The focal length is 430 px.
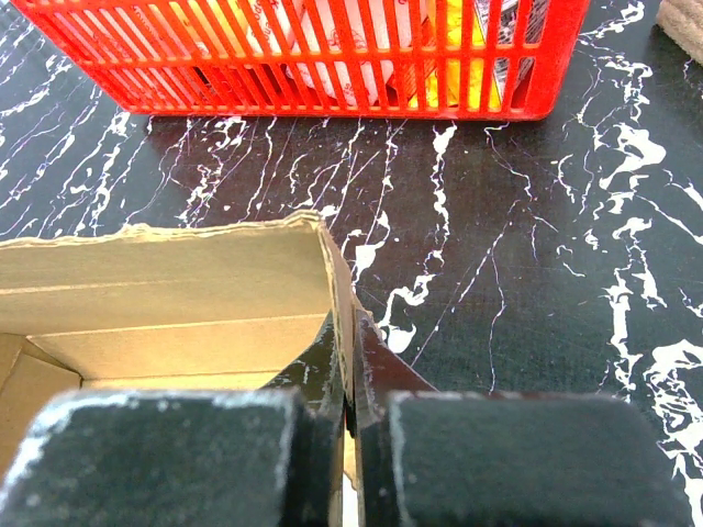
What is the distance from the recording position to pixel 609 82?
1.006ft

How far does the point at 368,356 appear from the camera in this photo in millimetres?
101

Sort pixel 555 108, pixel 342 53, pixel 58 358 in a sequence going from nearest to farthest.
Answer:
pixel 58 358, pixel 342 53, pixel 555 108

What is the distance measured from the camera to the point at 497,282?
24.7 centimetres

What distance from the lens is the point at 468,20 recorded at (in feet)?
0.775

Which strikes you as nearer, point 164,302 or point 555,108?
point 164,302

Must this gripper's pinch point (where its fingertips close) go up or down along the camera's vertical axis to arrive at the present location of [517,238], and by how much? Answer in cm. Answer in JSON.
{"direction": "up", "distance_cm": 3.7}

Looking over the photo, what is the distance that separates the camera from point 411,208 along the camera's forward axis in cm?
28.8

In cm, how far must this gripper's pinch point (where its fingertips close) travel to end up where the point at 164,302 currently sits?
7.7

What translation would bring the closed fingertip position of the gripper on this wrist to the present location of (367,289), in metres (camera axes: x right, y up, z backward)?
(0.009, 0.006, -0.115)

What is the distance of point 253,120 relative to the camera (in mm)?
377

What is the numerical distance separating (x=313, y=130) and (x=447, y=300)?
18.8 cm

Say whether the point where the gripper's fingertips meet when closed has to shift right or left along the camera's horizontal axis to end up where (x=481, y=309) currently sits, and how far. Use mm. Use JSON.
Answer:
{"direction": "right", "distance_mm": 72}

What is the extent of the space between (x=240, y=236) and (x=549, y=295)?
183 mm

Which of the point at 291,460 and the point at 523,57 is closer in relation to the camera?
the point at 291,460

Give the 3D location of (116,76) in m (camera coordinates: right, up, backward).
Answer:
(-0.202, 0.163, -0.361)

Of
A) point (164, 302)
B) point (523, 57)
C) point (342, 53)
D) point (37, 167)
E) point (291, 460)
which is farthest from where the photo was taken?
point (37, 167)

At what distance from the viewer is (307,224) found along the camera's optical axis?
0.113 meters

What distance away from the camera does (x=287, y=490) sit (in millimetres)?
35

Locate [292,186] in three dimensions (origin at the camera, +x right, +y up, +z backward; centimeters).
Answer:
(-4.7, 6.2, -32.4)

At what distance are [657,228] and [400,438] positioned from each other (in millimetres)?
270

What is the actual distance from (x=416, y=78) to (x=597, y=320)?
0.184m

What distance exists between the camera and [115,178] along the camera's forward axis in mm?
379

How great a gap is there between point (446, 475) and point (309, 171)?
1.027ft

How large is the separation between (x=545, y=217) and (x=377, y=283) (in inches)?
4.34

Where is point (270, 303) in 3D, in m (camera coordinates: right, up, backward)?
(-0.034, -0.014, -0.171)

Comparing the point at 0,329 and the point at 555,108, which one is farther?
the point at 555,108
